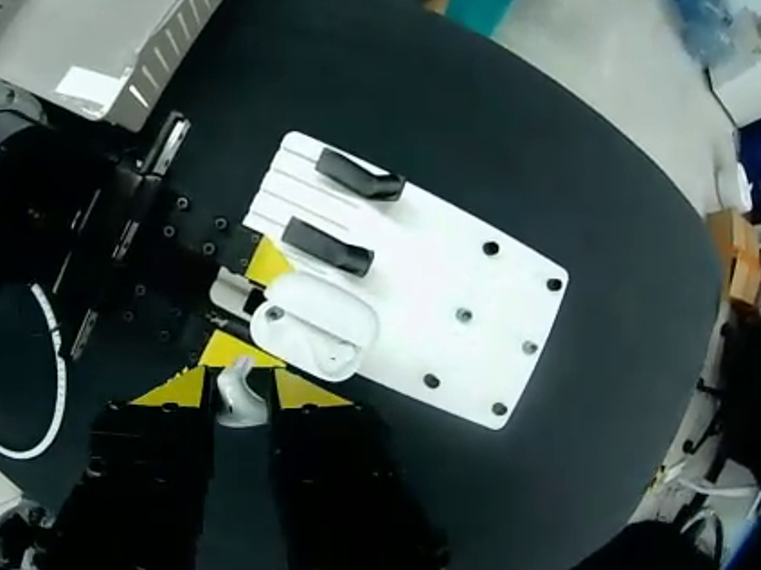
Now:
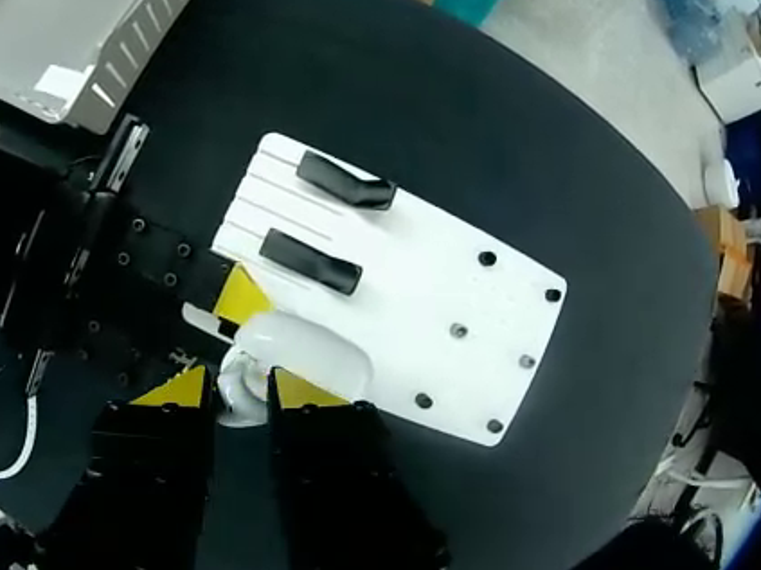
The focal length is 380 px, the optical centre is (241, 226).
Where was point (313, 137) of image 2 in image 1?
[331, 135]
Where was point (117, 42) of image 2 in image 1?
[152, 47]
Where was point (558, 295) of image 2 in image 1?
[559, 285]
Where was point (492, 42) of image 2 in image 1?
[499, 48]
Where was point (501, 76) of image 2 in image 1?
[505, 79]
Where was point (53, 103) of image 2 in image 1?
[91, 102]
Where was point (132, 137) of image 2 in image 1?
[175, 130]
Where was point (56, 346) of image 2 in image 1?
[104, 307]
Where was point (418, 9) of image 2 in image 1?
[429, 19]
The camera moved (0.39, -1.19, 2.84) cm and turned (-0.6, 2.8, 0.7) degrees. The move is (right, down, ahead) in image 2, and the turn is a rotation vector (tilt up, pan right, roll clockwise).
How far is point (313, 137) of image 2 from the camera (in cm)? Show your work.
In image 1: (331, 135)
Lens distortion: small
Without the rotation = (331, 135) rotated by (0.6, -2.8, -0.7) degrees = (311, 131)
Shift in y = 131 - 137 = -6 px, too small to triangulate
Estimated depth ≈ 29.1 cm
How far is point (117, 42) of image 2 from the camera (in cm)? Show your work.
In image 1: (152, 47)
Lens distortion: too large to triangulate
Estimated depth ≈ 25.5 cm
